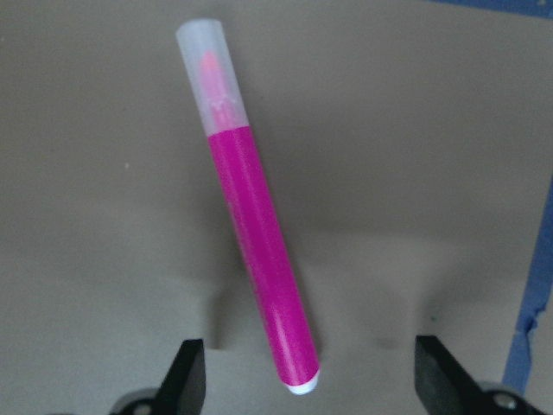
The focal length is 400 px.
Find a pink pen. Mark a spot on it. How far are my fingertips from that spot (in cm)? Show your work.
Where the fingertips would meet: pixel (307, 352), depth ≈ 16.0 cm
Pink pen: pixel (200, 38), depth ≈ 13.7 cm
Forward = object depth − fingertip depth = 13.7 − 16.0 = -2.3 cm
Right of the fingertips ≈ -3.8 cm
Down from the fingertips ≈ -11.5 cm
Distance = √(forward² + right² + down²) = √((-2.3)² + (-3.8)² + (-11.5)²) = 12.3 cm
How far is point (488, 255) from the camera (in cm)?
14.8
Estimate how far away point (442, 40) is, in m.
0.138
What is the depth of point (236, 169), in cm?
14.0
